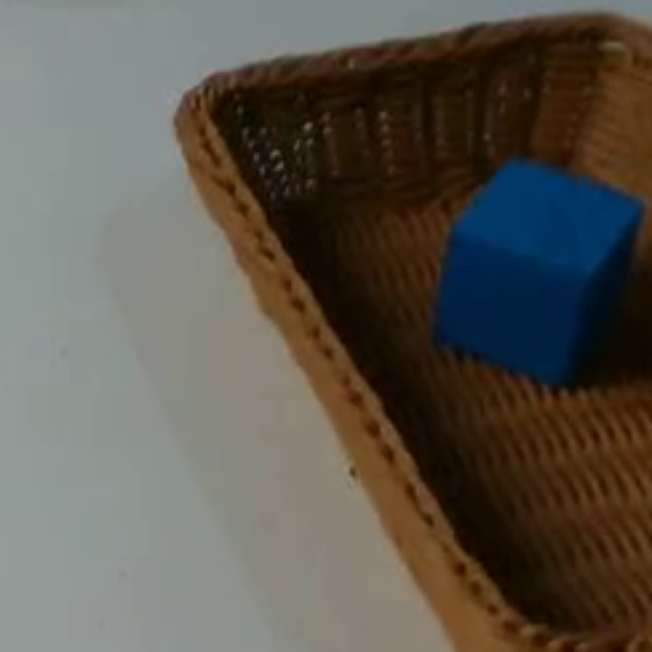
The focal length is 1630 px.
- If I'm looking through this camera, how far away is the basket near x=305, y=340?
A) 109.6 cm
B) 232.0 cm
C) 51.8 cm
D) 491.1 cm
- C
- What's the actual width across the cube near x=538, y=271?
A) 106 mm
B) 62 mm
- B
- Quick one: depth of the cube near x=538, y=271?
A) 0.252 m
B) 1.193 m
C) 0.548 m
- C
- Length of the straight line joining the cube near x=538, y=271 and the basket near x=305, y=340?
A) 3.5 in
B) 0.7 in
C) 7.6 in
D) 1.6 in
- A
